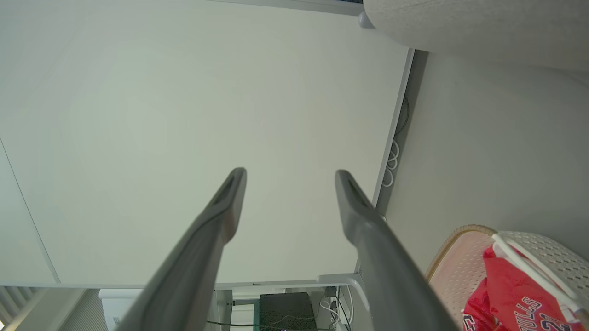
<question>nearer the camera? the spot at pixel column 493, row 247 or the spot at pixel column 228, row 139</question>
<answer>The spot at pixel column 493, row 247</answer>
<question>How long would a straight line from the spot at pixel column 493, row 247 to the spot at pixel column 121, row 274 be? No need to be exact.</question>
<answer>About 1.13 m</answer>
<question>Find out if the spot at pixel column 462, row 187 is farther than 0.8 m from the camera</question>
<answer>No</answer>
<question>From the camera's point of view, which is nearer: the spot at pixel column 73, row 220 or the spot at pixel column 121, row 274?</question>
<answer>The spot at pixel column 73, row 220</answer>
